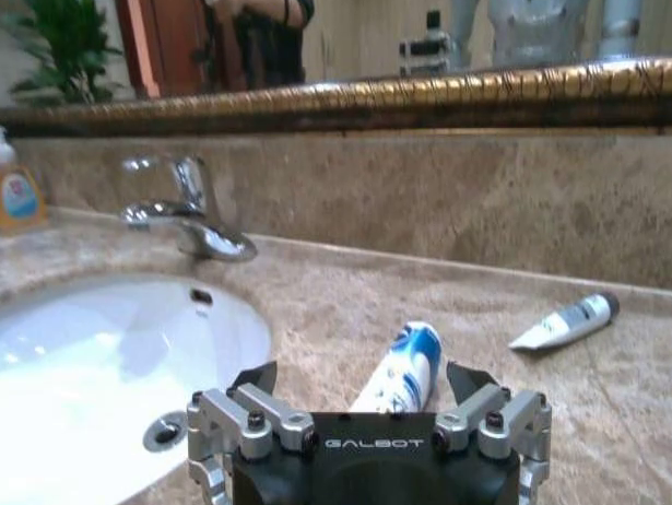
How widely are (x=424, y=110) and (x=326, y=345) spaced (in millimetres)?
245

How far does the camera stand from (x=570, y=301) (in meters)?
0.372

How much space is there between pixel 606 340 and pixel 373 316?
0.713 ft

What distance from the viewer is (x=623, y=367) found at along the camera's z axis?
0.942ft

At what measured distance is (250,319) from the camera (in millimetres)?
438

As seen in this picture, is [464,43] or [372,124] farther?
[464,43]

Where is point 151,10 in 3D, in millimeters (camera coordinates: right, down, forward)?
(-1102, -1083, 2149)

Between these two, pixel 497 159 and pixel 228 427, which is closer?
pixel 228 427

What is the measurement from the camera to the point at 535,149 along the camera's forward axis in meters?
0.393

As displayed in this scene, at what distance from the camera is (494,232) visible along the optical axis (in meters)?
0.433

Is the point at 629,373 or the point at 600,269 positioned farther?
the point at 600,269

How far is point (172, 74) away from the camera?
2.189 m

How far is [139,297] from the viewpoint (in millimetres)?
545

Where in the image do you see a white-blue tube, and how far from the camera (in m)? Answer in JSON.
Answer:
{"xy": [404, 365], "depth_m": 0.252}

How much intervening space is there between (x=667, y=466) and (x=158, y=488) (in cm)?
32.7

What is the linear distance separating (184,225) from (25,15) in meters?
0.910

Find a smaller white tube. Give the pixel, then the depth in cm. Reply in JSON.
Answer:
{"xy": [565, 321], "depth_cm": 31.3}

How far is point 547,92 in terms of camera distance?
1.204 feet

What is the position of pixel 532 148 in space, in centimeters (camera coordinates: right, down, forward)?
(22.1, -8.8, 39.5)
